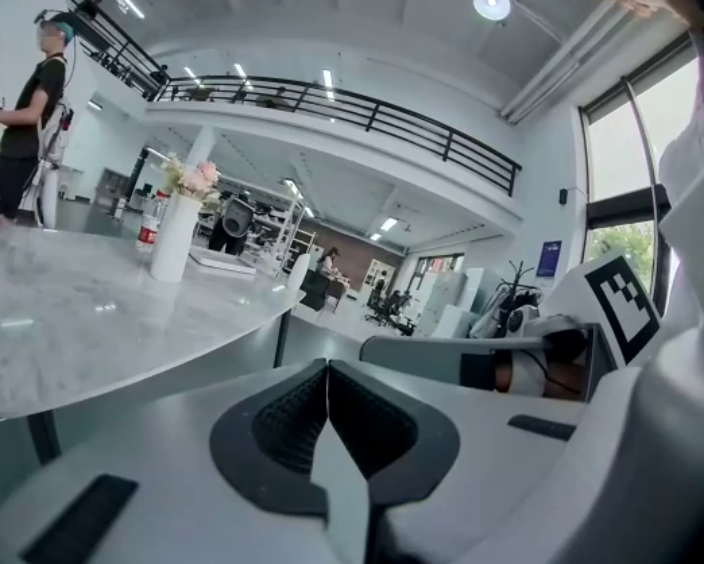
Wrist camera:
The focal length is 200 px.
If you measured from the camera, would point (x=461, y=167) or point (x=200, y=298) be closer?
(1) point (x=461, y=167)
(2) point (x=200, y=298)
2
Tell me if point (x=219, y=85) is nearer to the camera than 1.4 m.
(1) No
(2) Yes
1
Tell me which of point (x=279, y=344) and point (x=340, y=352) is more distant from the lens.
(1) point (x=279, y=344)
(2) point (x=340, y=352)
2
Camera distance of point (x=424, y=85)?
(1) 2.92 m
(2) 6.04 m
1
